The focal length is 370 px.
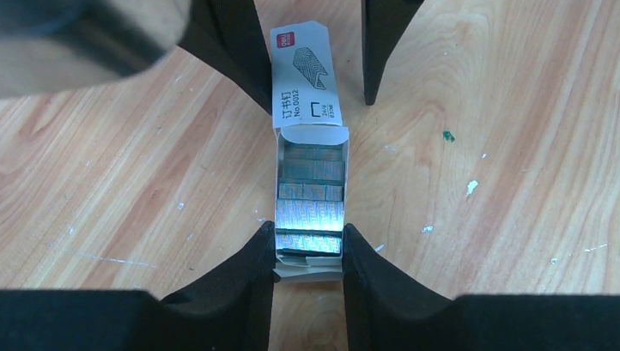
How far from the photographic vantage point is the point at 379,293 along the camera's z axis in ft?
0.25

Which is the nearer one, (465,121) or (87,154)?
(465,121)

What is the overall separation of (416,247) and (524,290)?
4.1 cm

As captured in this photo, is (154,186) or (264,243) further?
(154,186)

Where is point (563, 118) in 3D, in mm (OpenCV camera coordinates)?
(110, -25, 159)

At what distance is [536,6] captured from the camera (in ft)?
0.60

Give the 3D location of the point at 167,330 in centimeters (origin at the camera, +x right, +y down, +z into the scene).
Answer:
(-1.6, 1.7, 4.0)

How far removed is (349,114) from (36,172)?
0.548ft

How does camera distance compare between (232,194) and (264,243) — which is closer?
(264,243)

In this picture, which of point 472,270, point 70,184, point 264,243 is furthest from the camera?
point 70,184

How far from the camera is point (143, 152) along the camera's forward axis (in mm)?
189

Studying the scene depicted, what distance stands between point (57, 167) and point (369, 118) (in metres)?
0.16

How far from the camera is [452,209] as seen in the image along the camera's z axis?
0.499ft

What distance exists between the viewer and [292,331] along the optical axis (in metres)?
0.14

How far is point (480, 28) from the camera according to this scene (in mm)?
185

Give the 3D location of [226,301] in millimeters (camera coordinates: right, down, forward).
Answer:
(-16, 24, 70)

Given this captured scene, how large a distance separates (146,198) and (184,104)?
5.4 centimetres

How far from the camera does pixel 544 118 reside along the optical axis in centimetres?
16.1

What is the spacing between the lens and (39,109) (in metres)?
0.21

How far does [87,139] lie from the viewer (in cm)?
19.9

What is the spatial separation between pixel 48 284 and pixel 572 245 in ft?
0.74

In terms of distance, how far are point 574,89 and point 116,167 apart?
0.22 metres

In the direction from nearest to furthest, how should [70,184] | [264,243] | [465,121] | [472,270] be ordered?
[264,243] < [472,270] < [465,121] < [70,184]
